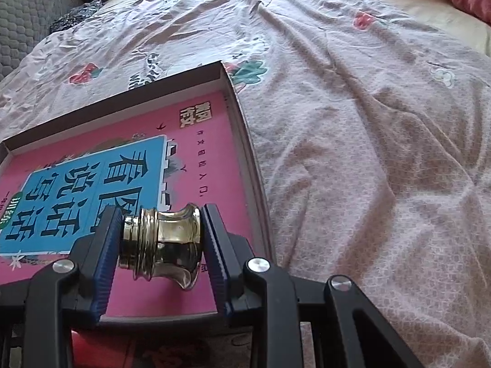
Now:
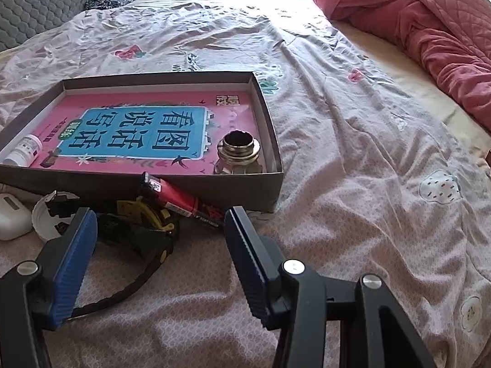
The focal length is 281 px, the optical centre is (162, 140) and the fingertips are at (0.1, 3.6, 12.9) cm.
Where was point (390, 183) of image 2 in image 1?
[467, 206]
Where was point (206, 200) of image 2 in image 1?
[150, 344]
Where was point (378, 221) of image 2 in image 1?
[456, 304]
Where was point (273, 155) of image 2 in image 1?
[258, 220]
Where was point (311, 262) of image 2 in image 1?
out of view
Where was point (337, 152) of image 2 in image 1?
[377, 167]
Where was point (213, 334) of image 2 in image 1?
out of view
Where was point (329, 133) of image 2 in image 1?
[356, 129]
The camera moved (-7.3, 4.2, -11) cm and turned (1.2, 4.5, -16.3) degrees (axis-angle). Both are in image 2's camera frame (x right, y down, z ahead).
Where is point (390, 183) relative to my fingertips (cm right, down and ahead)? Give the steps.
In image 1: (467, 206)
Lens distortion: too large to triangulate
Depth by eye ≈ 20.0 cm
Right of the camera ≈ 21.7 cm
Down from the camera ≈ 4.1 cm
Offset = (right, down, depth) - fingertips = (21.7, 4.1, 20.0) - (0.1, 3.6, 12.9) = (21.6, 0.5, 7.1) cm
Between the fingers? no
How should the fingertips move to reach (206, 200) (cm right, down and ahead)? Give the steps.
In image 1: (150, 344)
Lens distortion: too large to triangulate
Depth by eye ≈ 21.4 cm
Right of the camera = (x - centre x) * depth / focal length = (206 - 162) * 21.4 / 281 = 3.4 cm
Down from the camera = (y - centre y) * depth / focal length = (200 - 140) * 21.4 / 281 = 4.6 cm
Offset = (right, down, depth) - fingertips = (3.4, 4.6, 21.4) - (0.1, 3.6, 12.9) = (3.3, 1.0, 8.5) cm
Between the fingers? no
